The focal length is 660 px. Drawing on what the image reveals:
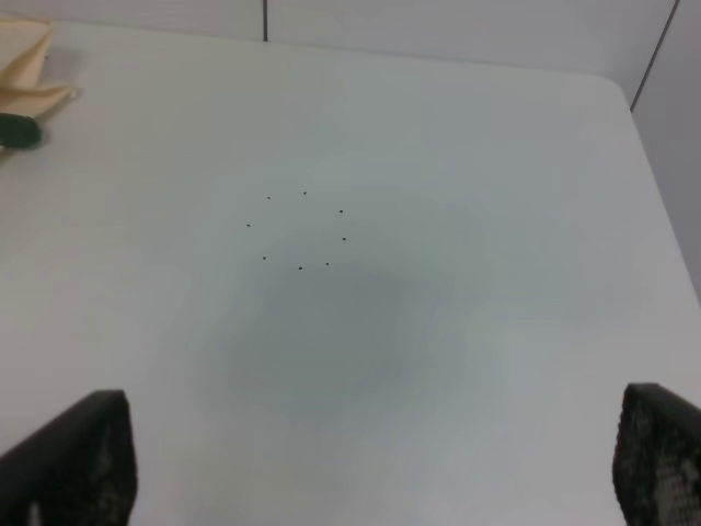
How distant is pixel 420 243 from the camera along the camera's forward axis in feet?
1.646

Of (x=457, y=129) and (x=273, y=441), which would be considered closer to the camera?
(x=273, y=441)

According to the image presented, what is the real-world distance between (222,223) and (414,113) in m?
0.219

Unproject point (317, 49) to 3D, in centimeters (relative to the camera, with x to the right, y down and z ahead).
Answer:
(-3.2, -22.6, 68.8)

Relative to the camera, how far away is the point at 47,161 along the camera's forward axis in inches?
21.87

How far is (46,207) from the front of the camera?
0.516m

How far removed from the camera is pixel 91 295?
1.494ft

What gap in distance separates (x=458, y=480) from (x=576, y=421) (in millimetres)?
86

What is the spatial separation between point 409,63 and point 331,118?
123 millimetres

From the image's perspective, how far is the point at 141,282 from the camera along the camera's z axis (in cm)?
46.6

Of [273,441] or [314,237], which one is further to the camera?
[314,237]

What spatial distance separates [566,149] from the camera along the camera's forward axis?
0.580 m

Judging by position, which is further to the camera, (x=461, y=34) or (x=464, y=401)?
(x=461, y=34)

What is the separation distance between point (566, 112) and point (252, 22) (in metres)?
0.331

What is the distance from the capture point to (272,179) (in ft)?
1.803

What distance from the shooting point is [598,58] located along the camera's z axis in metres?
0.660

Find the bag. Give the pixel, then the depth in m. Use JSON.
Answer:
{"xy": [27, 60], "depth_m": 0.614}

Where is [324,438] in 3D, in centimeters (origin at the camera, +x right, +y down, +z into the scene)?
(-1.4, 10.0, 38.7)
